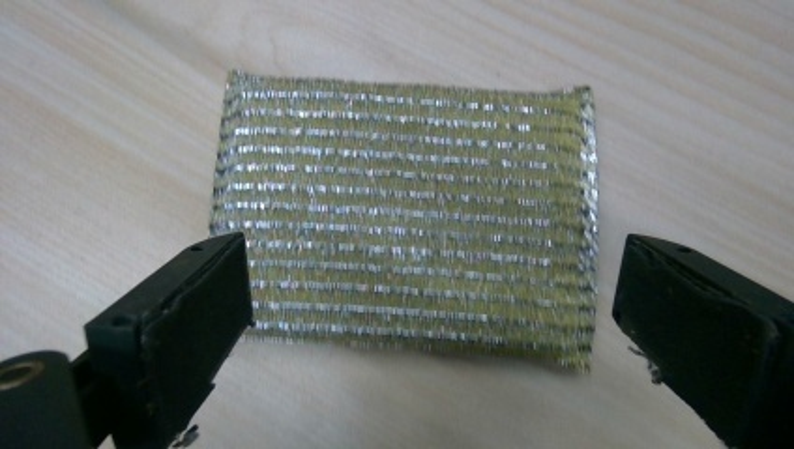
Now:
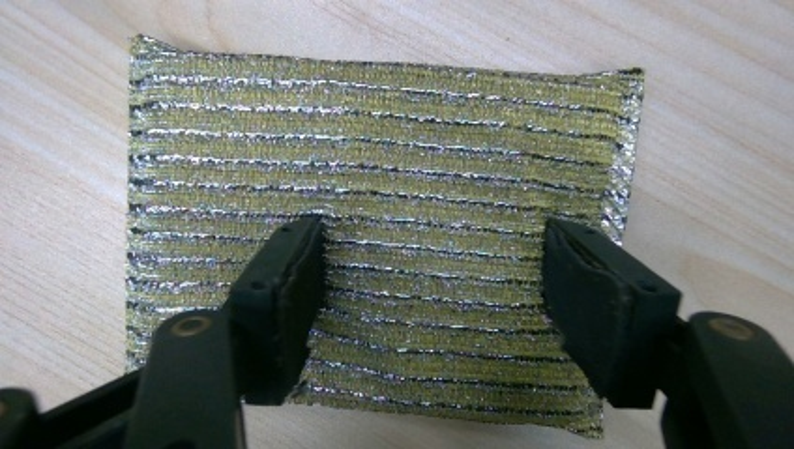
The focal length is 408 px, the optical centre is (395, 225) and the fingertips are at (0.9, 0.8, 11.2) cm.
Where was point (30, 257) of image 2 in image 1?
[119, 234]
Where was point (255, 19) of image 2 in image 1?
[309, 58]
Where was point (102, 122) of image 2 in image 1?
[186, 130]
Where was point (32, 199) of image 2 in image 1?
[126, 188]
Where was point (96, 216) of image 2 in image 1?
[176, 200]
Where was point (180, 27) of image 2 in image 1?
[253, 63]
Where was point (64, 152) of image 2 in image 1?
[155, 152]
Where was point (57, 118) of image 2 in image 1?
[152, 127]
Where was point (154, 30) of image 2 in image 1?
[235, 66]
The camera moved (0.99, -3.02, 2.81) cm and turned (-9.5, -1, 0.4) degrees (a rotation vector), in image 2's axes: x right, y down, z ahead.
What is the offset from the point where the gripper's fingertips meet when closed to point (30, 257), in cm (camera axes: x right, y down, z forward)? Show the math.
In image 1: (119, 234)
Lens distortion: small
Without the rotation = (119, 234) rotated by (9.5, 1, -0.4) degrees = (126, 168)
Disparity in x = 126 - 30 = 96 px
Pixels from centre = 126 - 395 = -269 px
Depth = (focal length * move right - pixels from centre * move ahead) / disparity = (408 * 0.99 - (-269) * 2.81) / 96 = (403.92 - (-755.89)) / 96 = 1159.81 / 96 = 12.1 cm
Right of the camera = (x - centre x) * depth / focal length = (30 - 395) * 12.1 / 408 = -10.8 cm
Down from the camera = (y - centre y) * depth / focal length = (257 - 225) * 12.1 / 408 = 0.9 cm
Offset = (right, down, depth) - fingertips = (-10.8, 0.9, 12.1) - (0.9, 0.8, 11.2) = (-11.7, 0.1, 0.9) cm
Would the fingertips close on that exact spot? no
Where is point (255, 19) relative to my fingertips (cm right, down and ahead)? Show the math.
In image 1: (309, 58)
Lens distortion: small
Without the rotation = (309, 58) rotated by (9.5, 1, -0.4) degrees = (308, -26)
Disparity in x = 308 - 255 = 53 px
Pixels from centre = 308 - 395 = -87 px
Depth = (focal length * move right - pixels from centre * move ahead) / disparity = (408 * 0.99 - (-87) * 2.81) / 53 = (403.92 - (-244.47)) / 53 = 648.39 / 53 = 12.2 cm
Right of the camera = (x - centre x) * depth / focal length = (255 - 395) * 12.2 / 408 = -4.2 cm
Down from the camera = (y - centre y) * depth / focal length = (19 - 225) * 12.2 / 408 = -6.2 cm
Offset = (right, down, depth) - fingertips = (-4.2, -6.2, 12.2) - (0.9, 0.8, 11.2) = (-5.1, -7.0, 1.0) cm
Would the fingertips close on that exact spot? no
